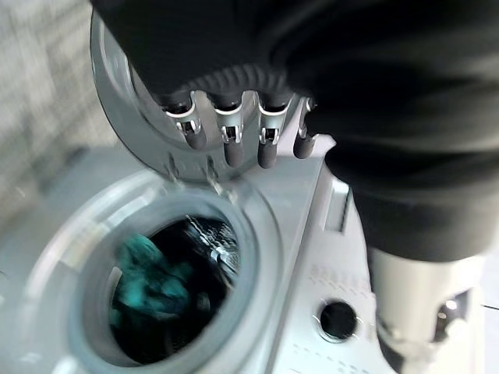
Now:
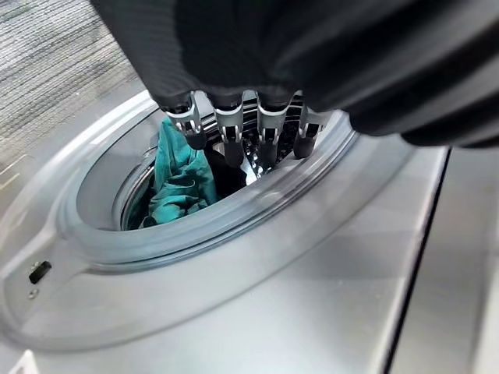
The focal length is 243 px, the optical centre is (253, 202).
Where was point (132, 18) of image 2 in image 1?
on the gripper
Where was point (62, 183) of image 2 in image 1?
[46, 316]
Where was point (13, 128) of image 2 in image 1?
out of view
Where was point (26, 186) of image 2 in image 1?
[11, 320]
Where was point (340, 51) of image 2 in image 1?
on the gripper
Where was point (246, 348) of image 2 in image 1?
out of view
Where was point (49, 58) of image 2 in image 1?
out of view
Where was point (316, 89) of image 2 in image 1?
on the gripper
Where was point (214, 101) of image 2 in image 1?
on the gripper
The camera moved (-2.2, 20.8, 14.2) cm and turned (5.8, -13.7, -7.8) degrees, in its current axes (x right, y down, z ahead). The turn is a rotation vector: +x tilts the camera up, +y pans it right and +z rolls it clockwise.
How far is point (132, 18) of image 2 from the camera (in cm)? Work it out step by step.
Same point in image 1: it moves with the camera, so can't triangulate
Depth ~ 6.3 cm
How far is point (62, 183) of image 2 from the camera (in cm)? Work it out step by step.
Same point in image 1: (46, 316)
Lens distortion: small
With the camera's turn undone = (46, 316) rotated by (-5.8, 13.7, 7.8) degrees = (112, 304)
Shift in y = 304 - 183 = 121 px
Pixels from centre = 304 - 202 = 102 px
Depth = (focal length * move down - pixels from centre * move ahead) / shift = (243 * 20.8 - 102 * 14.2) / 121 = (5054.4 - 1448.4) / 121 = 3606 / 121 = 29.8 cm
